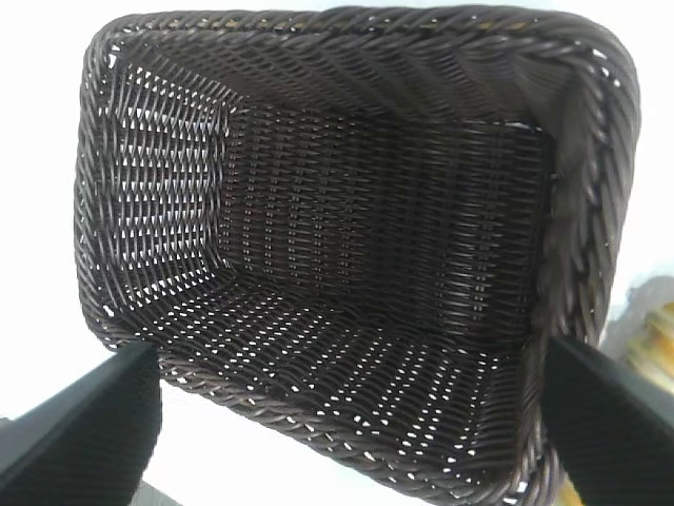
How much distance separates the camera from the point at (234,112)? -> 374 millimetres
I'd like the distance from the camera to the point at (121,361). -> 109 millimetres
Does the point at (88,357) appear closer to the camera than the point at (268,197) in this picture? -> no
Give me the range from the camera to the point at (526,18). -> 181 millimetres
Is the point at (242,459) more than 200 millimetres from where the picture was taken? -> yes
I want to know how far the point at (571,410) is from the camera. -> 106 millimetres
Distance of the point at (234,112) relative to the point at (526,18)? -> 236 millimetres
